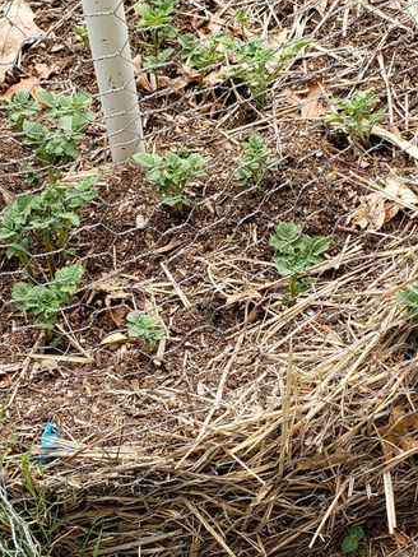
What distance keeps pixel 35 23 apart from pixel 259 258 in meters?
1.04

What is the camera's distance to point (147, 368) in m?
2.16

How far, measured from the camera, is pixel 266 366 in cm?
212

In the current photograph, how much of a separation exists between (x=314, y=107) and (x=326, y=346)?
77 centimetres

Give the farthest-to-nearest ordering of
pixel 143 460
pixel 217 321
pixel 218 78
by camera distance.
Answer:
pixel 218 78
pixel 217 321
pixel 143 460

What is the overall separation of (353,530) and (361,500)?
0.33 feet

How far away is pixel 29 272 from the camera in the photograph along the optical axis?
92.6 inches

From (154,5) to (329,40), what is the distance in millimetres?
473

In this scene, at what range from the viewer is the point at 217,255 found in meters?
2.36

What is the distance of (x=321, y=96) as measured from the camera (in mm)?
2691

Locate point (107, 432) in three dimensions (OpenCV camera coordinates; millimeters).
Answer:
(-189, 287, 1974)

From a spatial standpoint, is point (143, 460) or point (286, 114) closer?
point (143, 460)

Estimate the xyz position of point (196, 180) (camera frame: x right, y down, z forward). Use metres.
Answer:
(-0.03, -0.23, 2.51)

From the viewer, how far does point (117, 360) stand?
2184 mm

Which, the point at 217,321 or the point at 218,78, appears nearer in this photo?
the point at 217,321

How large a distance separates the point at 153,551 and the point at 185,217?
802mm

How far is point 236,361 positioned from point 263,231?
39 centimetres

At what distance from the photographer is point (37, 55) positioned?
9.40ft

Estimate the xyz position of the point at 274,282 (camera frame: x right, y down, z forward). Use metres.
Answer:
(0.14, 0.01, 2.24)

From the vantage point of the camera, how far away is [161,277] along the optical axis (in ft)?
7.69

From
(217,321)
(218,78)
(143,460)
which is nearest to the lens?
(143,460)

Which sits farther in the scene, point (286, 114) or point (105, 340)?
point (286, 114)

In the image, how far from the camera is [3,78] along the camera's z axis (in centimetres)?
279
